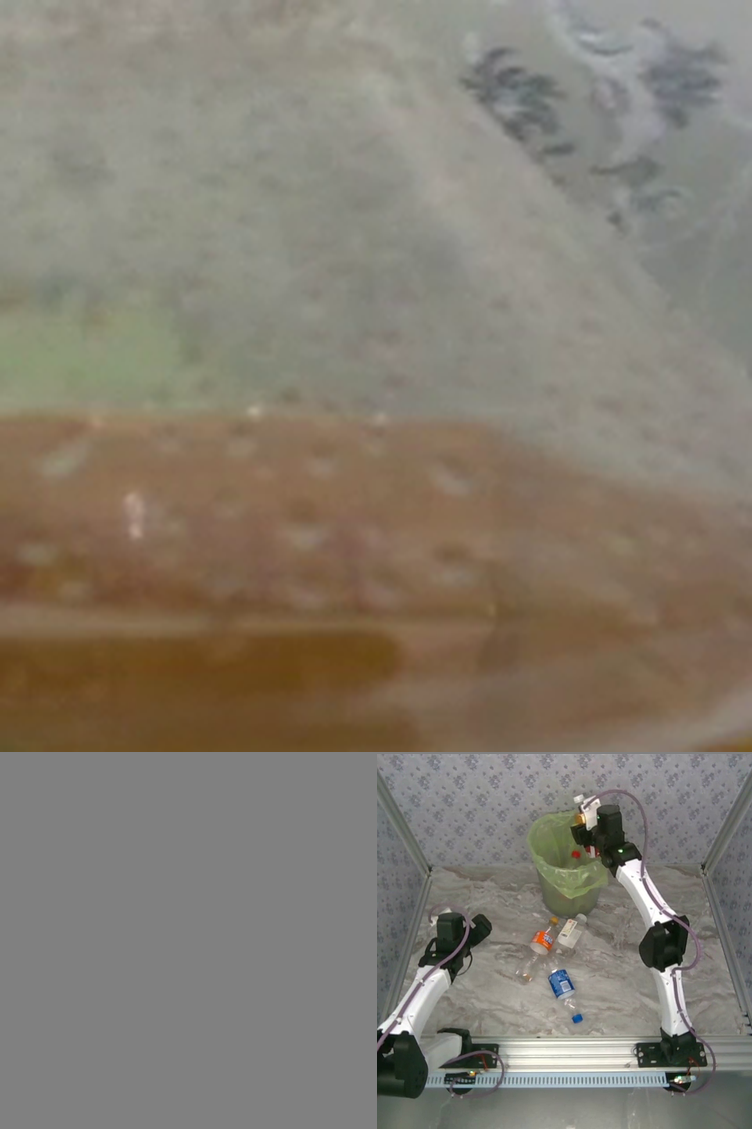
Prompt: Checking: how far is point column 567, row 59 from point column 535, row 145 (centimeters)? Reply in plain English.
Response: Point column 535, row 145 lies at a distance from point column 567, row 59 of about 1.4 cm.

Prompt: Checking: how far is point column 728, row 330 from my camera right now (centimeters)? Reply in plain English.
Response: In this image, the depth of point column 728, row 330 is roughly 23.1 cm.

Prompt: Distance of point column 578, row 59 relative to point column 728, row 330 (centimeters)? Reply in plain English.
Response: The vector from point column 728, row 330 to point column 578, row 59 has a length of 5.0 cm.

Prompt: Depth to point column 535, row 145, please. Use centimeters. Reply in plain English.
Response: Point column 535, row 145 lies at roughly 21.8 cm from the camera.

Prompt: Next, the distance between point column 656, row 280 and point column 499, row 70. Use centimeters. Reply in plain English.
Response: The segment joining point column 656, row 280 and point column 499, row 70 has a length of 4.1 cm.

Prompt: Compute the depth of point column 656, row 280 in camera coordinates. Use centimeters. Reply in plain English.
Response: Looking through the camera, point column 656, row 280 is about 22.7 cm away.

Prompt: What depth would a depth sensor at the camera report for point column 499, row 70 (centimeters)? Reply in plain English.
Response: The range from the camera to point column 499, row 70 is 21.3 cm.

